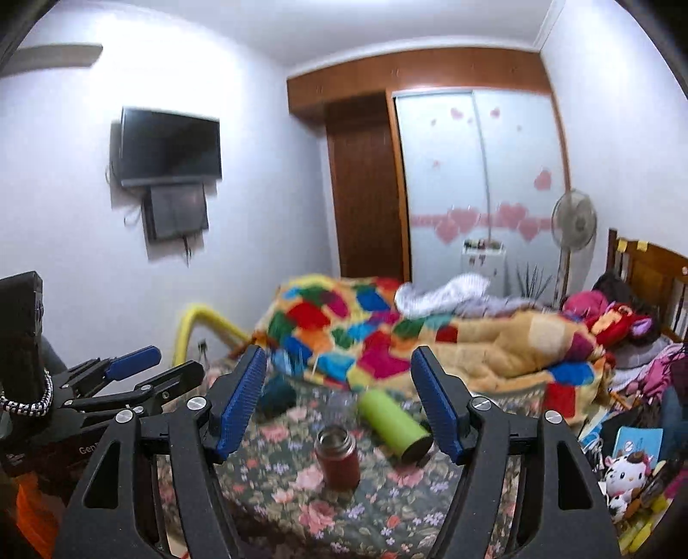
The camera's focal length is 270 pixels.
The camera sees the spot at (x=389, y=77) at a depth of 1.81 metres.
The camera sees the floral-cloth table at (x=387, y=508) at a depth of 0.29 metres.
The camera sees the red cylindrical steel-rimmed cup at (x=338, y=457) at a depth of 0.31 metres.
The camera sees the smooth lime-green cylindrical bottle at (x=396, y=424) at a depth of 0.40 metres.
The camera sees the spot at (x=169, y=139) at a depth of 1.11 metres.
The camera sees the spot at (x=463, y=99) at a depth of 1.66 metres.
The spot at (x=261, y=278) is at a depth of 2.09 metres.
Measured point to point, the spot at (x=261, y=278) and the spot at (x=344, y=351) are 1.33 metres apart.
